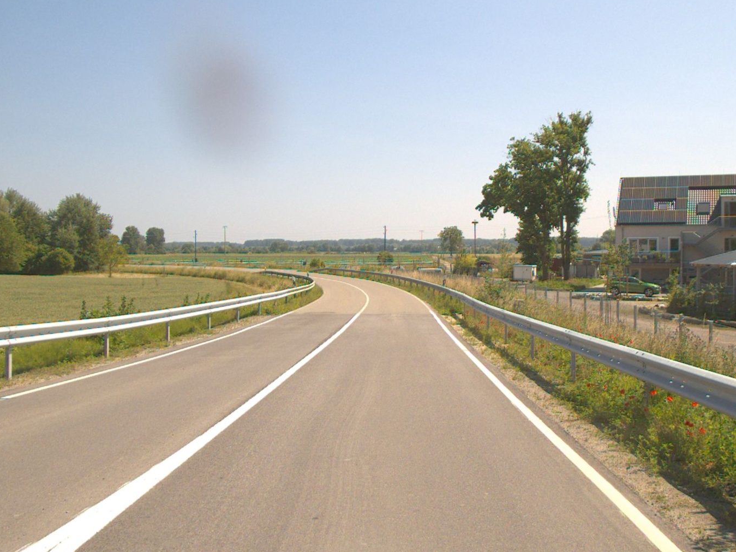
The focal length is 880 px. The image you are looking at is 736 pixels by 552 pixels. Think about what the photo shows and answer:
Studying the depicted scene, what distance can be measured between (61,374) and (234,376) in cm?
317

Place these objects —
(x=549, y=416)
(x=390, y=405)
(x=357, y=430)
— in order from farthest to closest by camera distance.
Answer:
1. (x=390, y=405)
2. (x=549, y=416)
3. (x=357, y=430)

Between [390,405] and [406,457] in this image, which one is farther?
[390,405]

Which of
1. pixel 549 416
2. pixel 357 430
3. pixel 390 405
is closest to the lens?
pixel 357 430

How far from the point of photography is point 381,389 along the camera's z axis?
12.0 meters

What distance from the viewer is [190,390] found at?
39.1ft

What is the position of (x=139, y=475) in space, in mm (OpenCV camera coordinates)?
(-1717, 1434, 6654)

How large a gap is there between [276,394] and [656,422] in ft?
16.1

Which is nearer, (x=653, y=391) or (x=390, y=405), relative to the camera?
(x=653, y=391)

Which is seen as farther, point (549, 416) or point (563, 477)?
point (549, 416)

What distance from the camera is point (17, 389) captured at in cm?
1252

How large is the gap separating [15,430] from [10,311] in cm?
4820

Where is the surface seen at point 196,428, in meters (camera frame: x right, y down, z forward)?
(-1.68, 1.43, 8.69)

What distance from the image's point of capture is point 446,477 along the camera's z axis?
6.90 metres

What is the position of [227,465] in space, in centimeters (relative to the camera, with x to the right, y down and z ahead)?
(-113, 145, 712)

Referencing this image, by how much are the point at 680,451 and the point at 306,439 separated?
11.0 feet

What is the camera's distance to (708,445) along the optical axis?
756cm

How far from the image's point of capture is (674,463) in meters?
7.32

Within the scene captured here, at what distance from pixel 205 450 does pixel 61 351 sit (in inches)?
399

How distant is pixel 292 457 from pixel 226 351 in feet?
37.3

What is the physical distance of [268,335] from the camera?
2289 cm

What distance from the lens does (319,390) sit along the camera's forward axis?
1182cm

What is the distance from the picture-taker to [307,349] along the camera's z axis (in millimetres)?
18057
